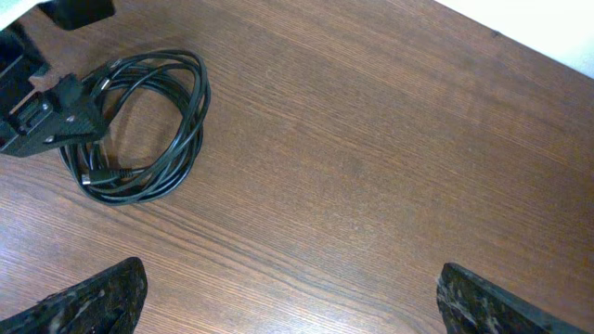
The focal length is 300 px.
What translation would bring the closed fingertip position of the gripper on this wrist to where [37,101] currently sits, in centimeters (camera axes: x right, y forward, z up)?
(-17.4, 10.8, 7.9)

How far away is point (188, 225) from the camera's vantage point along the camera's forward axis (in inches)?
12.77

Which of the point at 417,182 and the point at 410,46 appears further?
the point at 410,46

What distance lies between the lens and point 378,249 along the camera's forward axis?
1.168 feet

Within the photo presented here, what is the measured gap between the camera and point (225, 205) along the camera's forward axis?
0.334m

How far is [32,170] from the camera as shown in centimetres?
30.6

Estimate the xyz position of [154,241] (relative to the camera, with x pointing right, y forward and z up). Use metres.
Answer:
(-0.148, 0.316, -0.080)

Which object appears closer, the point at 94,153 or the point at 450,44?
the point at 94,153

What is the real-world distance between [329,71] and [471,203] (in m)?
0.248

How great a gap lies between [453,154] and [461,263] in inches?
5.44

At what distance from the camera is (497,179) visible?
0.397 metres

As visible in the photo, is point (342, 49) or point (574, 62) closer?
point (342, 49)

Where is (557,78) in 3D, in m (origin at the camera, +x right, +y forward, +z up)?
(0.385, 0.436, 0.128)

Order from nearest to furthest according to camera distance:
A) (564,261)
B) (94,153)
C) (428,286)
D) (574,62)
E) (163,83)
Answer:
(94,153) → (163,83) → (428,286) → (564,261) → (574,62)

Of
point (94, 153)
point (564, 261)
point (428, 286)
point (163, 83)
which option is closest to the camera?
point (94, 153)

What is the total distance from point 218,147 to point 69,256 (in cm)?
18.5

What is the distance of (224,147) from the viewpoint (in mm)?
342

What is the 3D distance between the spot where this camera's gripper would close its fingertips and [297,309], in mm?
267

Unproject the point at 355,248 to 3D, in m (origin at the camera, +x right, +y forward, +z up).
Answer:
(0.071, 0.352, -0.096)

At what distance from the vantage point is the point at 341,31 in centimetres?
38.7

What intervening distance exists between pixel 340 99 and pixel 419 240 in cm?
19.9

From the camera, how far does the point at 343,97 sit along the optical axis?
0.375 m

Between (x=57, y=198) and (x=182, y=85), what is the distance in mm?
174

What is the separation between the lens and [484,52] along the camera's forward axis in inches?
16.57

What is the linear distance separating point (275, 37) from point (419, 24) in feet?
0.663

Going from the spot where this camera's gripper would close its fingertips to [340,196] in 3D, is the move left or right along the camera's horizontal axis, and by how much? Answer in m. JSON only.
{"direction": "right", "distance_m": 0.054}

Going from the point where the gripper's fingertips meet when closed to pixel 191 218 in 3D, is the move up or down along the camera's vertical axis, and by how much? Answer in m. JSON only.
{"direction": "down", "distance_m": 0.022}
